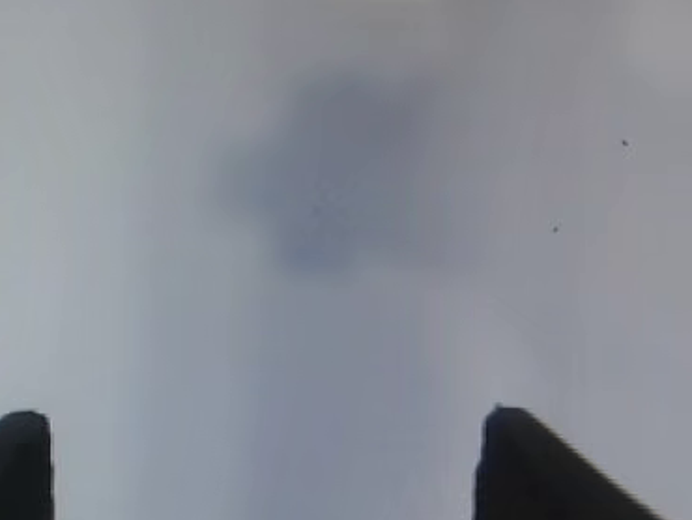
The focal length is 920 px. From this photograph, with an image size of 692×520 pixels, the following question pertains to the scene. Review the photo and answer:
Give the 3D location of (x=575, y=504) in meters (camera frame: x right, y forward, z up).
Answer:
(0.023, 0.096, -0.024)

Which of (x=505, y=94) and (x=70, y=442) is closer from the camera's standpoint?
(x=70, y=442)

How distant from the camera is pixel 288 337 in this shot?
11.83 inches

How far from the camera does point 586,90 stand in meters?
0.333

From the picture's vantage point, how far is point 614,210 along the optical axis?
0.334 m

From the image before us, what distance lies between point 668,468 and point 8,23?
0.267m

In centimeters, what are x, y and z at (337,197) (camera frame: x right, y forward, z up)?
(-0.3, 30.7, 2.1)

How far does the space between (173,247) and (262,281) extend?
31 millimetres

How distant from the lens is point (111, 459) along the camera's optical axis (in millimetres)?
283

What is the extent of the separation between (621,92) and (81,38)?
188 mm

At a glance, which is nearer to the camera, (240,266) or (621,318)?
(240,266)

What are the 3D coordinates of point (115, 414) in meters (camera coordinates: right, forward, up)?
(-0.072, 0.284, -0.048)

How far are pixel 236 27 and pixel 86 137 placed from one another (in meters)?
0.062

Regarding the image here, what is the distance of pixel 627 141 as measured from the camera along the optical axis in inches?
13.27

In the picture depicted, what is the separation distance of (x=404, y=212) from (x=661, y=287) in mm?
96

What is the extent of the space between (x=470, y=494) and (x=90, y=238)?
0.151 metres

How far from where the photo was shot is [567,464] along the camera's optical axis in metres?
0.106

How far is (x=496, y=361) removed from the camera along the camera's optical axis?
32.0 cm

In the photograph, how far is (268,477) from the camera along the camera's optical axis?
0.974 feet

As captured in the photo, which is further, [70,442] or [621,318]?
[621,318]

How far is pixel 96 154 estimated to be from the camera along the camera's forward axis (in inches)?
11.24
